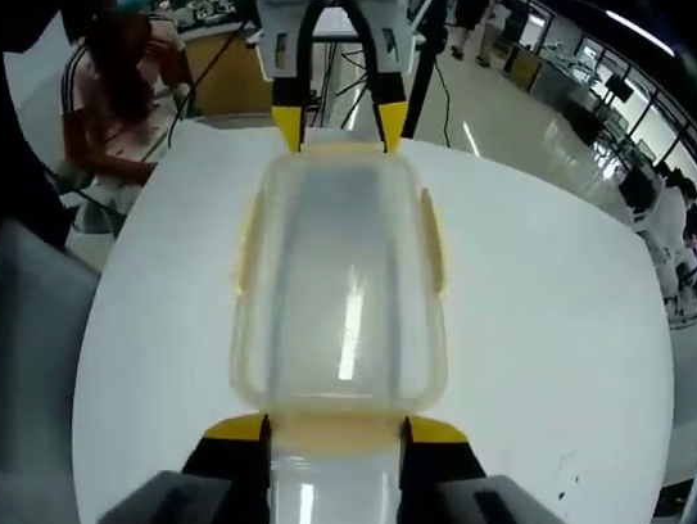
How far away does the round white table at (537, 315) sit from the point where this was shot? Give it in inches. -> 10.3
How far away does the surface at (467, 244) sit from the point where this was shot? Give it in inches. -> 11.7
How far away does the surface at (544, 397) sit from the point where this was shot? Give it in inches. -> 8.4
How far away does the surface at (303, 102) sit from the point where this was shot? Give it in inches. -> 6.4
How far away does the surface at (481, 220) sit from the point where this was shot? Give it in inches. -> 12.6
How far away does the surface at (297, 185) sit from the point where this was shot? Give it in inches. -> 8.3
